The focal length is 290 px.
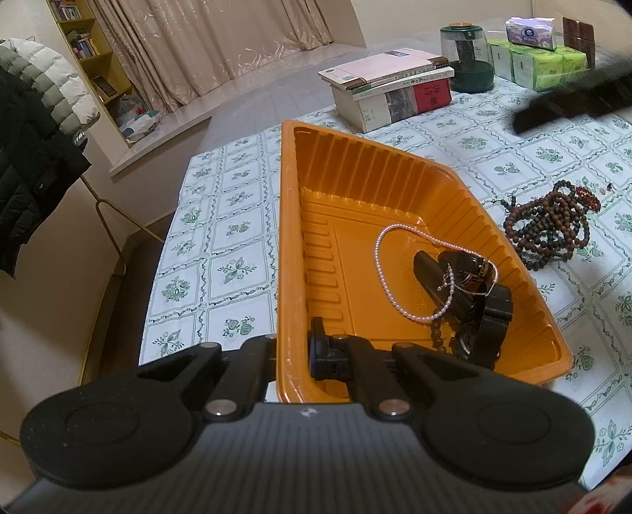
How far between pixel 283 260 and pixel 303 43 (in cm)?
201.4

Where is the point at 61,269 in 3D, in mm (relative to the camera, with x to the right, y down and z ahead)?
(-1069, 81, 938)

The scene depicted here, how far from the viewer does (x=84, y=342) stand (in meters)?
0.960

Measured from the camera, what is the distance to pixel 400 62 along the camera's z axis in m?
0.473

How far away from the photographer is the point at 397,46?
38.41 inches

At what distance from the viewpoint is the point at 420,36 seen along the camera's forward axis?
103.4 cm

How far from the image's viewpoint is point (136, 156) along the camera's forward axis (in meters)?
1.278

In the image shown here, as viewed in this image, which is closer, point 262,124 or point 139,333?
point 262,124

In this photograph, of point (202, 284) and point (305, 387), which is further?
point (202, 284)

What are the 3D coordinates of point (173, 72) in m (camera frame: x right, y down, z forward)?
(-0.918, -1.209, 1.581)

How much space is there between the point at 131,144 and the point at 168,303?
5.186 feet

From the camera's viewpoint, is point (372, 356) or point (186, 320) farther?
point (186, 320)

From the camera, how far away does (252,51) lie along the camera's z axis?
163.6 centimetres

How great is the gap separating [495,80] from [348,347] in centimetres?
76.4

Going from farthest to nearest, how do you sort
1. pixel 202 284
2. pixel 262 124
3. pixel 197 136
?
1. pixel 197 136
2. pixel 262 124
3. pixel 202 284

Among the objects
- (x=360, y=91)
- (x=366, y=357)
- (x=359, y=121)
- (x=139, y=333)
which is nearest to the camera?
(x=366, y=357)

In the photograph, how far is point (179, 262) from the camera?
0.410 m

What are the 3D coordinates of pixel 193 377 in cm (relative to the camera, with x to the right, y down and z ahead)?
(-3.0, 3.3, 6.7)

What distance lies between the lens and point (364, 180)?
300 millimetres

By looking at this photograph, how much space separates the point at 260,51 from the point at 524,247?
2.021m

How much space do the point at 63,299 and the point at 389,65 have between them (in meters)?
1.398

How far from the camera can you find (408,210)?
32.3cm

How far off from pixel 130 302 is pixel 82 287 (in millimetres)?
261
